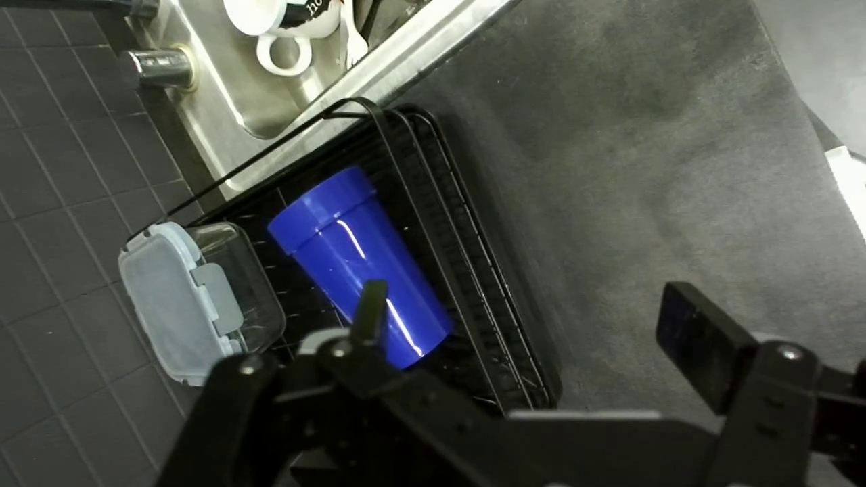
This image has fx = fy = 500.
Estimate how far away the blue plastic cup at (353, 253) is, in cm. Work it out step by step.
Physical size ~ 15.1 cm
Endpoints: (308, 191), (426, 355)
Apparent size = sqrt((426 - 308)**2 + (355 - 191)**2) = 202 px
Distance = focal length * physical size / apparent size = 500 * 15.1 / 202 = 37.4 cm
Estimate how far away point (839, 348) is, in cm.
32.6
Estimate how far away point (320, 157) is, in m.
0.449
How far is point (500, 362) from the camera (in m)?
0.421
